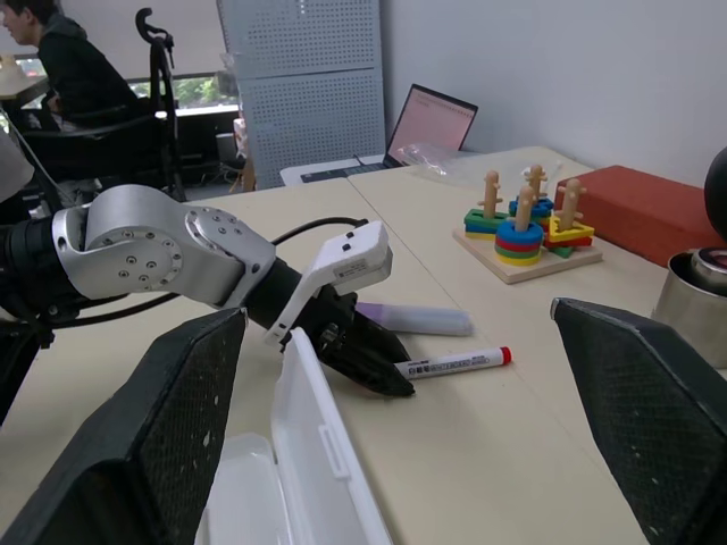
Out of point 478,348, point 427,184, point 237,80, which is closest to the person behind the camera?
point 478,348

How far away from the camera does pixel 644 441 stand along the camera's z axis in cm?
7.1

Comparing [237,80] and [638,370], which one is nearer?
[638,370]

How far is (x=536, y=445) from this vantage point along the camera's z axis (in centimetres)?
30.0

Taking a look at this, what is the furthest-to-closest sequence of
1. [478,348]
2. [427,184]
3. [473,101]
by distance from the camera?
1. [473,101]
2. [427,184]
3. [478,348]

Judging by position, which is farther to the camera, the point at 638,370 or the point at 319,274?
the point at 319,274

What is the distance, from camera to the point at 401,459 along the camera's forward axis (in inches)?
11.64

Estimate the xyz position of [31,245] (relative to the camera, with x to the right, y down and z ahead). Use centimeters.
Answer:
(-19.0, -1.6, 26.0)

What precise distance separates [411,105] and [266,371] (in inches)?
38.00

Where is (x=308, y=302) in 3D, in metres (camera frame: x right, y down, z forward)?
(-0.032, 0.019, 0.297)

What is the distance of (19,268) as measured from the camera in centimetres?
25.8

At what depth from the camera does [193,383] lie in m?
0.074

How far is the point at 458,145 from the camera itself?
951 mm

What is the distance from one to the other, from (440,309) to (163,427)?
36.9 centimetres

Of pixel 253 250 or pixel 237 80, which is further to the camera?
pixel 237 80

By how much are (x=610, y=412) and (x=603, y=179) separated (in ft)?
1.871

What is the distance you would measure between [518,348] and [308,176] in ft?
3.053

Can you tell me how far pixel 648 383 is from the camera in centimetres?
7.0

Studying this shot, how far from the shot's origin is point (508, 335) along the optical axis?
40.2 centimetres

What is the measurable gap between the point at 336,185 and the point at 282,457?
53.4cm

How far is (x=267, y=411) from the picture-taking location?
33.4 centimetres

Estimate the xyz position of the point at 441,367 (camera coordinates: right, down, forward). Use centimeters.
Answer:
(6.8, 7.5, 35.8)

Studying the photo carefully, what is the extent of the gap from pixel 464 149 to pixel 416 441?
0.926 meters
